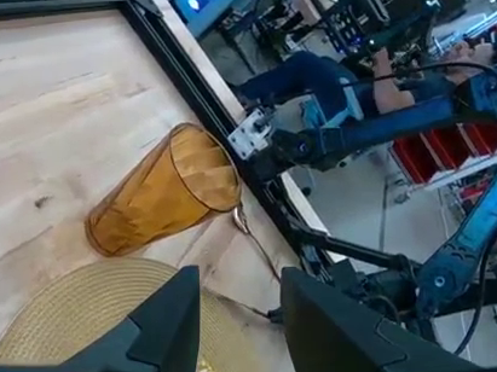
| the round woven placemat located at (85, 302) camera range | 15.3 inches |
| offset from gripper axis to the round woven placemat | left: 5.0 inches; down: 6.2 inches |
